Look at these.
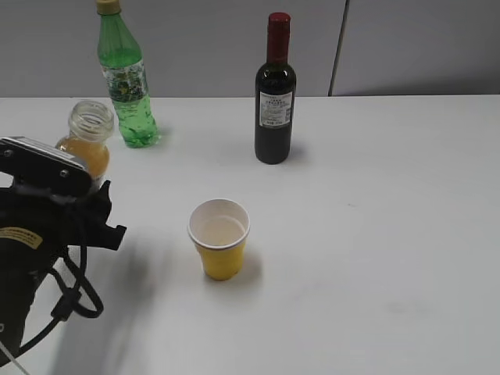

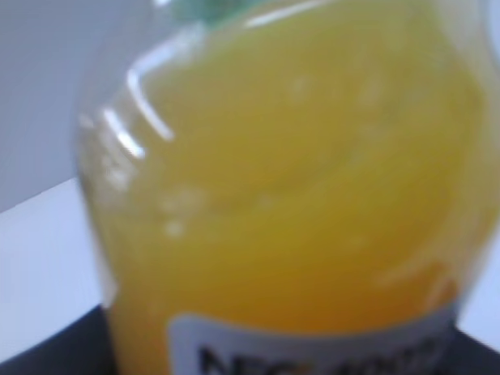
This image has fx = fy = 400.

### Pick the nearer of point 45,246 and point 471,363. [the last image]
Point 471,363.

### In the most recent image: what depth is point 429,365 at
6.8 cm.

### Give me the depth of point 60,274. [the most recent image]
32.4 cm.

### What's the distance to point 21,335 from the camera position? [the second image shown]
28.6 cm.

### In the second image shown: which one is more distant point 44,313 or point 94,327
Point 44,313.

